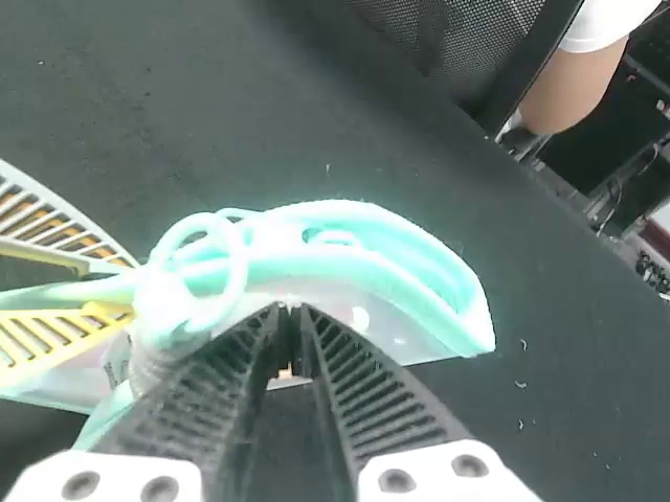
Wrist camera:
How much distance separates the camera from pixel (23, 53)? 0.382m
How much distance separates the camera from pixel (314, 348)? 0.113m
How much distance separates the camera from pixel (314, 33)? 0.488m
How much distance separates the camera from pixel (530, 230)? 0.419m
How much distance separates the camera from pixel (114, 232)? 0.321m
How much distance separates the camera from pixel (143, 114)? 0.376m
